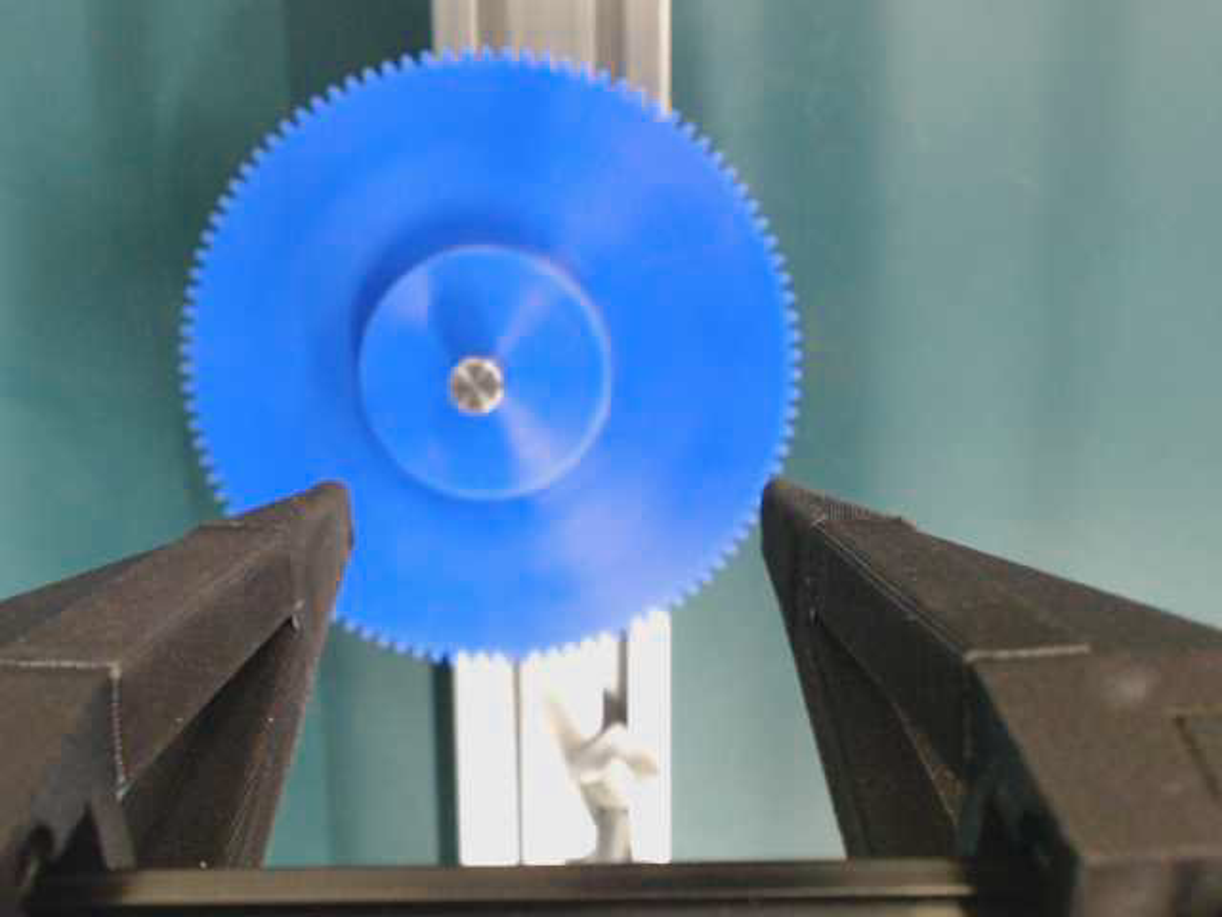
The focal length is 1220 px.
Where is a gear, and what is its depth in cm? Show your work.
Position in the image: (650, 285)
Endpoints: (183, 362), (792, 347)
Span in the image = √((792 - 183)² + (362 - 347)²) = 609 px
Actual span ≈ 15.4 cm
Distance = focal length · actual span / span in the image = 1220 · 15.4 / 609 = 30.9 cm
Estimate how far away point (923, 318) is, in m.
0.351
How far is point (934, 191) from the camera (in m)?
0.345
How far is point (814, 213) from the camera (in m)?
0.347
